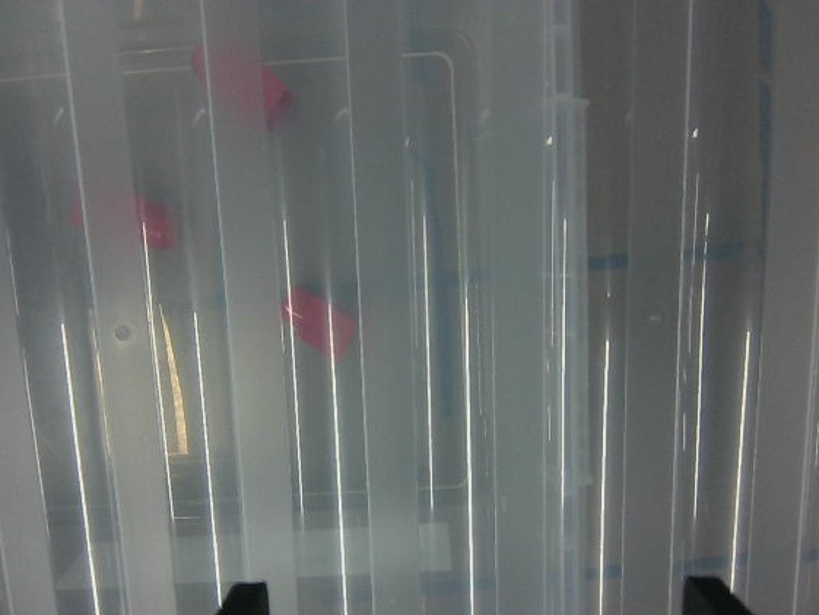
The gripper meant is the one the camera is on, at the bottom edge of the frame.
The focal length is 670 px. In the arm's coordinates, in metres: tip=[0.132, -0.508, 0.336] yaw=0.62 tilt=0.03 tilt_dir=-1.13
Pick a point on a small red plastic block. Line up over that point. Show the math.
Small red plastic block: at (278, 98)
Going straight down, the gripper lands at: (450, 431)
Gap right in the picture ≈ -0.074 m
Gap up in the picture ≈ 0.154 m
Picture right, in the arm's axes = (cos(yaw), sin(yaw)) = (cos(0.62), sin(0.62)) = (0.814, 0.581)
Picture up, in the arm's axes = (-sin(yaw), cos(yaw)) = (-0.581, 0.814)
Move = gap right × picture right + gap up × picture up = -0.074 × (0.814, 0.581) + 0.154 × (-0.581, 0.814) = (-0.150, 0.082) m
Goal = tip + move = (0.132, -0.508) + (-0.150, 0.082) = (-0.018, -0.426) m
Length of the move = √((-0.150)² + 0.082²) = 0.171 m
Already lined up (within 0.02 m)? 0.171 ≥ 0.02, so no
